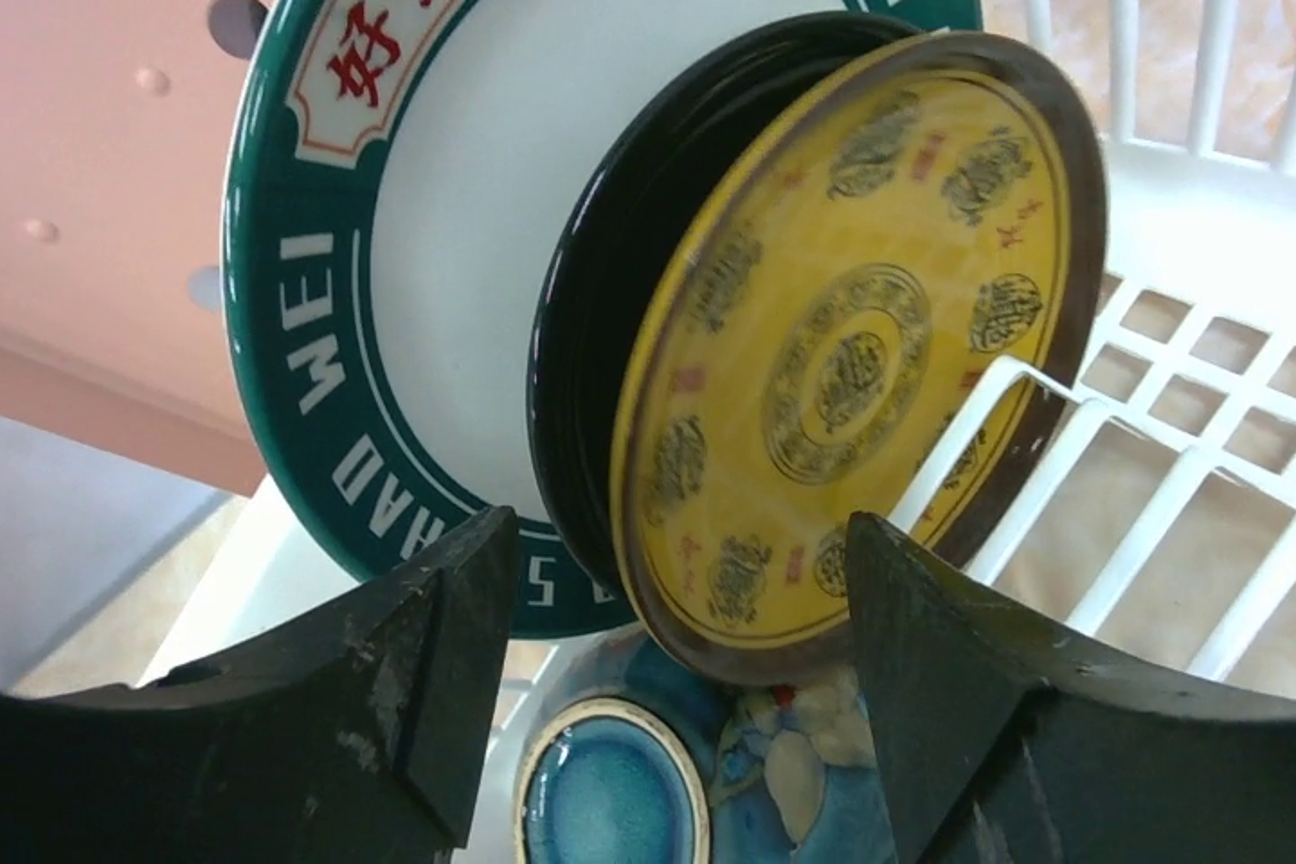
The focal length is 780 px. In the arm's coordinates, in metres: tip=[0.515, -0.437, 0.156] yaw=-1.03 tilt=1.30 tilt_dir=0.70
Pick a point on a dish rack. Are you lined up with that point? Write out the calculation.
Dish rack: pixel (1259, 328)
Going straight down, the gripper lands at: (784, 584)
Error right in the image ≈ 0.120 m
Error up in the image ≈ 0.068 m
Image right, in the arm's axes = (cos(yaw), sin(yaw)) = (cos(-1.03), sin(-1.03)) = (0.515, -0.857)
Image up, in the arm's axes = (-sin(yaw), cos(yaw)) = (0.857, 0.515)
Move = error right · image right + error up · image up = 0.120 · (0.515, -0.857) + 0.068 · (0.857, 0.515) = (0.120, -0.068) m
New position = tip + move = (0.515, -0.437) + (0.120, -0.068) = (0.635, -0.505) m
Distance to move = √(0.120² + (-0.068)²) = 0.138 m
Lined up (within 0.02 m)? 0.138 ≥ 0.02, so no
